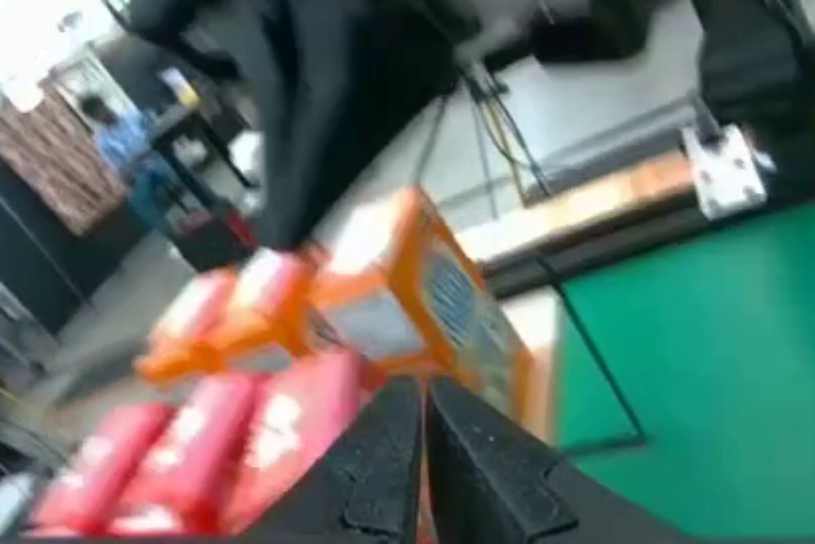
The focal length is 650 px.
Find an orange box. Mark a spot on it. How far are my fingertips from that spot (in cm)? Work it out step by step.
Where the fingertips would meet: at (422, 402), depth ≈ 11.0 cm
Orange box: at (180, 359), depth ≈ 34.3 cm
Forward = object depth - fingertip depth = 34.3 - 11.0 = 23.3 cm
Right of the fingertips ≈ -10.6 cm
Down from the fingertips ≈ 1.8 cm
Distance = sqrt(forward^2 + right^2 + down^2) = sqrt(23.3^2 + (-10.6)^2 + 1.8^2) = 25.7 cm
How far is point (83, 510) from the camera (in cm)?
25.9
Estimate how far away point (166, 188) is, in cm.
460.6
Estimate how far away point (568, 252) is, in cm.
68.4
